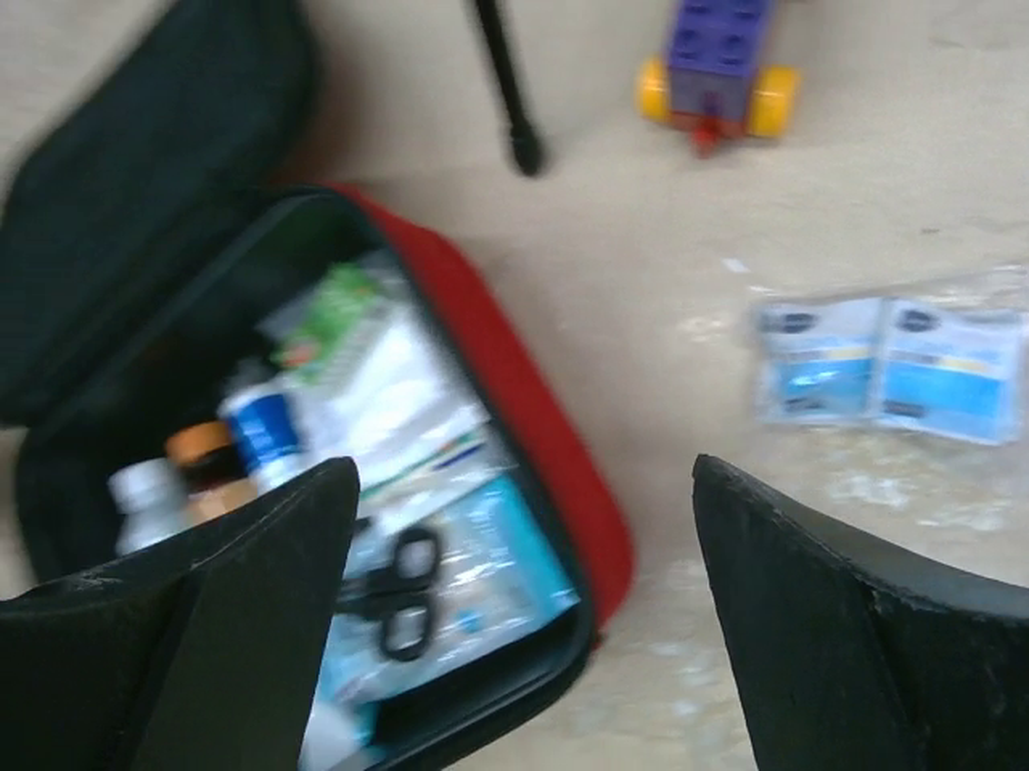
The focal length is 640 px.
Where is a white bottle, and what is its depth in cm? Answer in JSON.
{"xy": [148, 490], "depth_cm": 34.2}
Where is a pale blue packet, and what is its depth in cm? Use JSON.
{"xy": [949, 373], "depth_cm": 23.9}
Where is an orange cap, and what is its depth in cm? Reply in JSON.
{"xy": [198, 440], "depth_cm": 33.2}
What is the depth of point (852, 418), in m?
0.26
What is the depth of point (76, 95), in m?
0.42
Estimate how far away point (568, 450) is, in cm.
27.3
